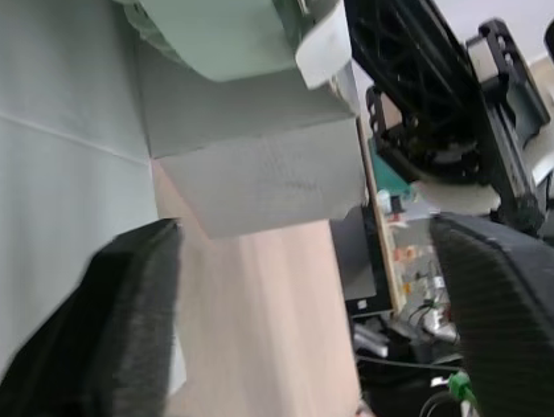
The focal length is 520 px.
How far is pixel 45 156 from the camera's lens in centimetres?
13.4

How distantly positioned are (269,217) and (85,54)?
0.116 metres

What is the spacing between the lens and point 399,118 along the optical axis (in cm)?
19.0

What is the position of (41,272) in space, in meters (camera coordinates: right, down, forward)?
(-0.056, 0.015, 0.125)

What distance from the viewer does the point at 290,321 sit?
371 millimetres

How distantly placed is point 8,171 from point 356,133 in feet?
0.409

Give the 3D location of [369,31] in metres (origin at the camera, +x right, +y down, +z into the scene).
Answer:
(0.028, -0.053, 0.154)

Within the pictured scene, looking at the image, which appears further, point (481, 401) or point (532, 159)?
point (532, 159)

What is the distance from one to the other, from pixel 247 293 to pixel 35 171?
176 millimetres

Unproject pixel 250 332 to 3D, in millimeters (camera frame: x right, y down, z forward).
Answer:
(-14, 67, 282)

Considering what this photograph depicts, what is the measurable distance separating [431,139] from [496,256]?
0.381ft

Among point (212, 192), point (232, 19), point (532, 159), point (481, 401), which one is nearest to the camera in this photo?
point (481, 401)

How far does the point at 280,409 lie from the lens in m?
0.307

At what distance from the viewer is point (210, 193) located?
0.228 m

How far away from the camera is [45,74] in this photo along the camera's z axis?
0.457 ft

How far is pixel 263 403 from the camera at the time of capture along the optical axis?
281 mm

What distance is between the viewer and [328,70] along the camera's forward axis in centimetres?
12.8

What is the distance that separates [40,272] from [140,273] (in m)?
0.055

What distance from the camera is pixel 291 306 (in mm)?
380

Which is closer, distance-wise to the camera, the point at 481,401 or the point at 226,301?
the point at 481,401

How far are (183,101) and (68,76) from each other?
56 mm

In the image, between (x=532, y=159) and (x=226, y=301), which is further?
(x=226, y=301)

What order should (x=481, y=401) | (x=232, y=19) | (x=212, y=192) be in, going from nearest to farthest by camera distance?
(x=481, y=401), (x=232, y=19), (x=212, y=192)
